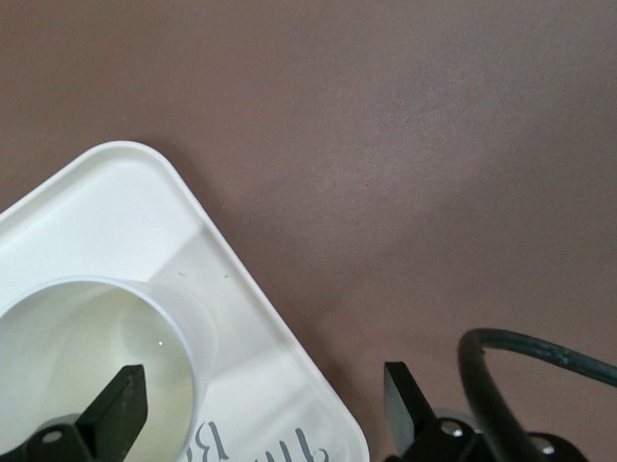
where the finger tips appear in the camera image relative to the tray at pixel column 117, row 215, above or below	below
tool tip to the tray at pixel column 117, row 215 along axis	2.3 in
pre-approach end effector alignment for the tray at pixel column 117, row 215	3.2 in to the left, then 2.2 in up
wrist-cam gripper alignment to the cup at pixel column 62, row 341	3.5 in to the left, then 0.3 in up
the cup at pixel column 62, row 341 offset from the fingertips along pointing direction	0.4 in
